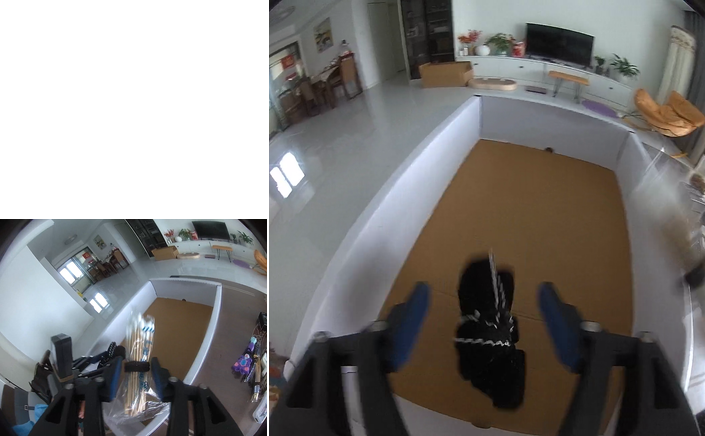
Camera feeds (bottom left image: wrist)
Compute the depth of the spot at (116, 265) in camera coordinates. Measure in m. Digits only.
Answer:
3.47
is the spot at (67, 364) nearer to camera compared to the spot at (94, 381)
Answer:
Nope
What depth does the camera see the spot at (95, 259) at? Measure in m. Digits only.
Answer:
3.59
